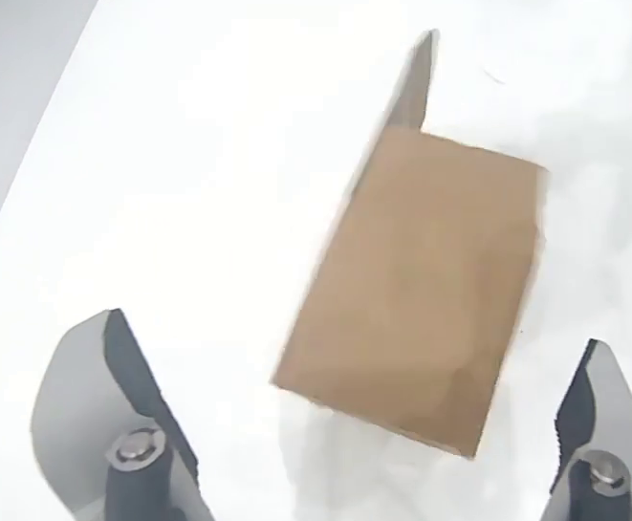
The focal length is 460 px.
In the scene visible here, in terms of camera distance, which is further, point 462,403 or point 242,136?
point 242,136

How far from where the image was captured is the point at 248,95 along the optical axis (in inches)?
12.69

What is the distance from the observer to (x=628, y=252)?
0.250 m

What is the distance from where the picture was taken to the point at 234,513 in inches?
8.66

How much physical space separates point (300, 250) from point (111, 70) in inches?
7.47

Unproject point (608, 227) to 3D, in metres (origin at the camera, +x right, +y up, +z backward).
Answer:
(0.173, 0.022, -0.257)

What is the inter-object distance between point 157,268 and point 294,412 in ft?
0.383

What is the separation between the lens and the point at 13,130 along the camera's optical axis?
124.0cm

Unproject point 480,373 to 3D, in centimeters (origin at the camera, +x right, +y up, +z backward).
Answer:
(5.5, -3.7, -14.5)

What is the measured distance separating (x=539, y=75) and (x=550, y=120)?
0.117 ft

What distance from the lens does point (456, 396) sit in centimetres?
14.4

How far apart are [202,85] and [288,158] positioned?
8.2 centimetres

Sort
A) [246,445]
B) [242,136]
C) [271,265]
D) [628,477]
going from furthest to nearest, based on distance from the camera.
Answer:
[242,136]
[271,265]
[246,445]
[628,477]

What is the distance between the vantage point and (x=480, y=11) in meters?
0.331

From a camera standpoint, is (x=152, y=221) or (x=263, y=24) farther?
(x=263, y=24)

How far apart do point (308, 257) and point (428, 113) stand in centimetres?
12.4

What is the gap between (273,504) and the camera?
0.219 m

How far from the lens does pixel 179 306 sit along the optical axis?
268 mm

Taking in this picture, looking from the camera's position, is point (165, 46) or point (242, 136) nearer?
point (242, 136)

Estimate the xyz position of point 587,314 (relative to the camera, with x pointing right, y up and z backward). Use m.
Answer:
(0.151, -0.028, -0.238)

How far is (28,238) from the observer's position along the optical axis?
0.297 meters

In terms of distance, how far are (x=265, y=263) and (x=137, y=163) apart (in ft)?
0.355

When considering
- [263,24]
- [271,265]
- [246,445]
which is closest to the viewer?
[246,445]
